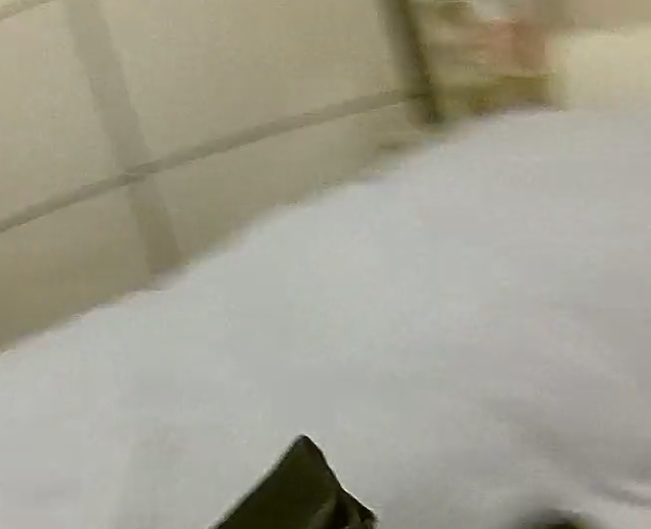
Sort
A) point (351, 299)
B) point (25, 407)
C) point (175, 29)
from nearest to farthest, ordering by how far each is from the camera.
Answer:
point (351, 299) → point (25, 407) → point (175, 29)

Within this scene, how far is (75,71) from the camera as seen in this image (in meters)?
2.135

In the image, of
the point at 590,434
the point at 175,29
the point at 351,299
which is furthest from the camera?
the point at 175,29

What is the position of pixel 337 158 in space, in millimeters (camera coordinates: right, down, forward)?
(37, -327, 2303)

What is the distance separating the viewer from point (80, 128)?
2153 millimetres

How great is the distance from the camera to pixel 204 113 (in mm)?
2218

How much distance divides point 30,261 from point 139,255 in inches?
13.26

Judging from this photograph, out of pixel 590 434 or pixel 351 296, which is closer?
pixel 590 434

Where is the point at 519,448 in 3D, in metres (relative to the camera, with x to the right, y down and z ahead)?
(0.095, 0.087, 0.351)

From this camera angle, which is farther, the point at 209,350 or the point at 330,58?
the point at 330,58

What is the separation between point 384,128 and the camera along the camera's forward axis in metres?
2.326

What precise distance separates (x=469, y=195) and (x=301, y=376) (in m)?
0.282

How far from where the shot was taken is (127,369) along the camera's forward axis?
31.78 inches

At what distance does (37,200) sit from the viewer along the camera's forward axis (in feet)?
7.054

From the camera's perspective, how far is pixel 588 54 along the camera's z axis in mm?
1340

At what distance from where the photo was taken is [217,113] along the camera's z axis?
2224 mm

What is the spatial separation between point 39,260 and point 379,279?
1.863 m

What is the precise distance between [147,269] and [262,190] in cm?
41.8

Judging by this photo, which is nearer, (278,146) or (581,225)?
(581,225)

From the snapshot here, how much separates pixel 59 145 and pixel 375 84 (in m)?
0.966

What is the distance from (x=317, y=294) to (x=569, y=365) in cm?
22.4

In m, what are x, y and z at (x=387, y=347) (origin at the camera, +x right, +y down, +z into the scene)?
(0.037, 0.049, 0.447)

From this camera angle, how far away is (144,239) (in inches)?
87.52
